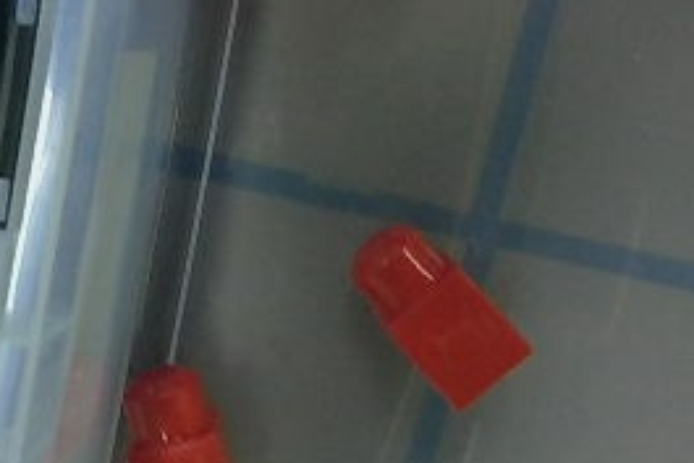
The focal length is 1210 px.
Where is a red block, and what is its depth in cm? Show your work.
Position in the image: (436, 309)
Opposite edges: (368, 240), (497, 381)
Apparent span = √((497 - 368)² + (381 - 240)²) = 191 px
Physical span ≈ 5.8 cm
Distance from the camera = focal length · physical span / apparent span = 1210 · 5.8 / 191 = 36.7 cm
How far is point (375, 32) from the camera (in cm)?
37.8
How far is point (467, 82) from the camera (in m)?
0.382
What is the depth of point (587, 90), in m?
0.383
